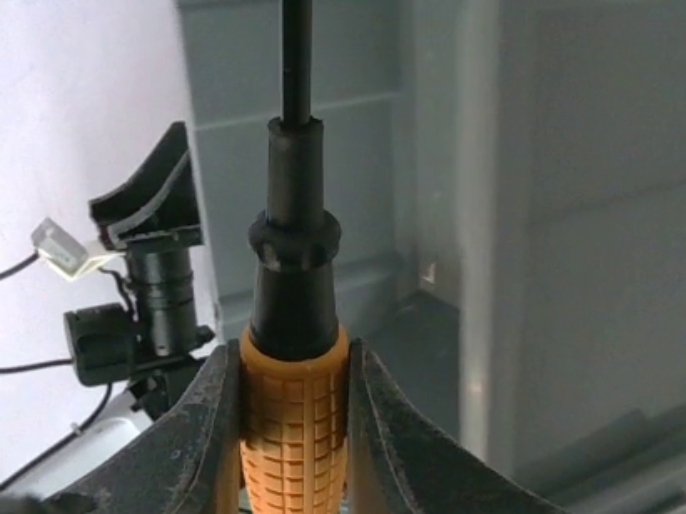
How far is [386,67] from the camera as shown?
0.499 m

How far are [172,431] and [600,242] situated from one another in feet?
0.649

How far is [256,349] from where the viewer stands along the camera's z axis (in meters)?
0.130

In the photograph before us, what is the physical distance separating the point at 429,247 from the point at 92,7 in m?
0.531

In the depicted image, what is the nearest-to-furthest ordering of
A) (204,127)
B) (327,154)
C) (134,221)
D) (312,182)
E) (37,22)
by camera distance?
1. (312,182)
2. (204,127)
3. (327,154)
4. (134,221)
5. (37,22)

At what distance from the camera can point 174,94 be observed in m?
0.901

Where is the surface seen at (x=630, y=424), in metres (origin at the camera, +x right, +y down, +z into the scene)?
(0.119, 0.070, 0.302)

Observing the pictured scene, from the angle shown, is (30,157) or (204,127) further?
(30,157)

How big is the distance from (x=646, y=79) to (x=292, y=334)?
17.6 centimetres

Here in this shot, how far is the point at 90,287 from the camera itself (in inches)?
36.29

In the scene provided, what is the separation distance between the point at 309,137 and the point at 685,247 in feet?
0.728

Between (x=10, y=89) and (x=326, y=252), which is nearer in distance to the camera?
(x=326, y=252)

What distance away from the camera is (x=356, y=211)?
1.723 feet

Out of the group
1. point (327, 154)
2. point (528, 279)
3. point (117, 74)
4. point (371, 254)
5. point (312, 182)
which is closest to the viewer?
point (312, 182)

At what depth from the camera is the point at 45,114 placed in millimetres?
829

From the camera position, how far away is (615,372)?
284 millimetres

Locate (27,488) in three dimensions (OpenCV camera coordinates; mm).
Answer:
(-284, 208, 628)

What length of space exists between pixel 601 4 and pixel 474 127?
5.4 centimetres

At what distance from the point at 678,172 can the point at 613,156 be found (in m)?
0.042

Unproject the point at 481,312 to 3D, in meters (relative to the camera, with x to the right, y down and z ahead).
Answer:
(0.044, 0.018, 0.232)

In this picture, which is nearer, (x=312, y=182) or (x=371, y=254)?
(x=312, y=182)

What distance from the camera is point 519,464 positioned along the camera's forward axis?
26.4 centimetres

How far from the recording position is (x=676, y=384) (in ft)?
1.031
